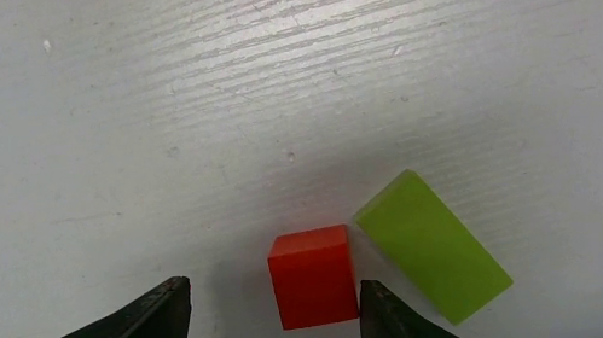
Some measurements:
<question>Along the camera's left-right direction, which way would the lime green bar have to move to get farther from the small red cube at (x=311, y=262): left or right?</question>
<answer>right</answer>
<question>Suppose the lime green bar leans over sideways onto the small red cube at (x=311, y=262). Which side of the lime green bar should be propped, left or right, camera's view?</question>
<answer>left</answer>
